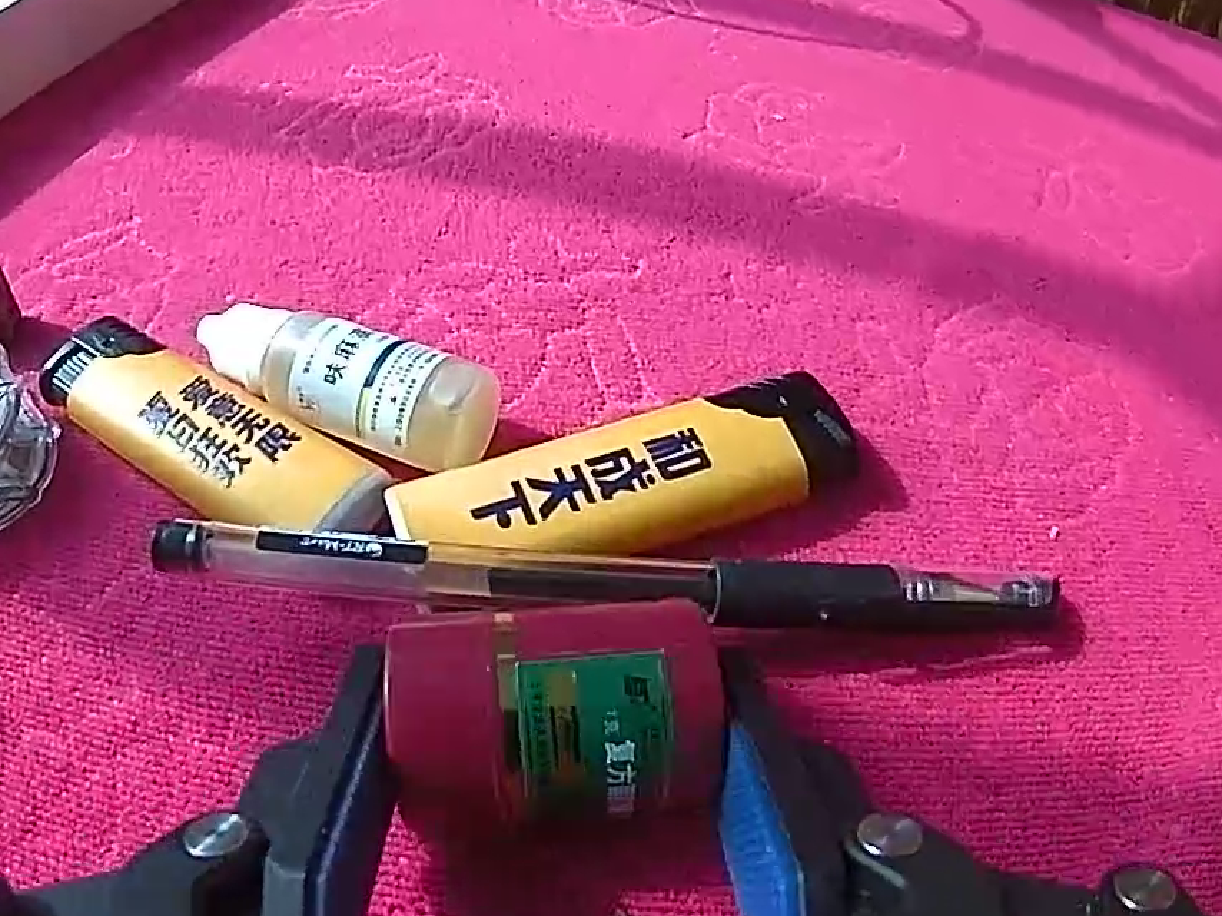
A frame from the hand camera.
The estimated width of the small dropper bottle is 0.8 inches.
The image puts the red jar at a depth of 4.0 inches.
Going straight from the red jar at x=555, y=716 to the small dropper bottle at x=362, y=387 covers 2.7 inches.
